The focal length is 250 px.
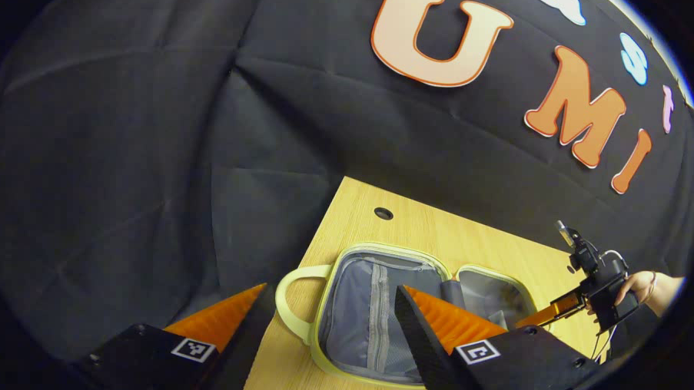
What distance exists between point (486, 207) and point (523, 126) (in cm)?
30.5

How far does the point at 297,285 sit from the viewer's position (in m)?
0.393

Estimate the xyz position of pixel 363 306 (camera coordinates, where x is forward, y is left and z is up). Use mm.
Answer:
(371, -29, -212)

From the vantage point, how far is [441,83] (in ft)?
1.723

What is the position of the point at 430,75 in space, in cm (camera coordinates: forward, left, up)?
(52.0, -21.1, 33.4)

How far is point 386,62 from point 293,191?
0.546 m

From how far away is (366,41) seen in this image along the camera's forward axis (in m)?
0.492

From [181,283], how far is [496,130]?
1185 mm

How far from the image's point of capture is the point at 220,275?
0.897m

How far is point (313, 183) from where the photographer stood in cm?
82.6

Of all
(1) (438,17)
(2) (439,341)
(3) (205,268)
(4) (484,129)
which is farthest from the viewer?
(3) (205,268)

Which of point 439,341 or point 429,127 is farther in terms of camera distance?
point 429,127

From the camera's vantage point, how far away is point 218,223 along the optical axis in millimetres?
790

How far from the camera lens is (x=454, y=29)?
1.362ft

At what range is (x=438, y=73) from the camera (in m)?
0.512

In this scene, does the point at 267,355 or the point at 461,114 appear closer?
the point at 267,355

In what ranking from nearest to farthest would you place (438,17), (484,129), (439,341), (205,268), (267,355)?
1. (439,341)
2. (267,355)
3. (438,17)
4. (484,129)
5. (205,268)

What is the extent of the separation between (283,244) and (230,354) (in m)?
0.864

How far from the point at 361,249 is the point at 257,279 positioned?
0.705m

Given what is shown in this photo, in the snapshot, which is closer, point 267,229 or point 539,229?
point 539,229

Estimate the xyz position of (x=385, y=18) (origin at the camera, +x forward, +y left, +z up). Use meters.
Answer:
(0.429, -0.097, 0.468)

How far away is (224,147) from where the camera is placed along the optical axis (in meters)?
0.672

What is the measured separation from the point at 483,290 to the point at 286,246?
70.7cm
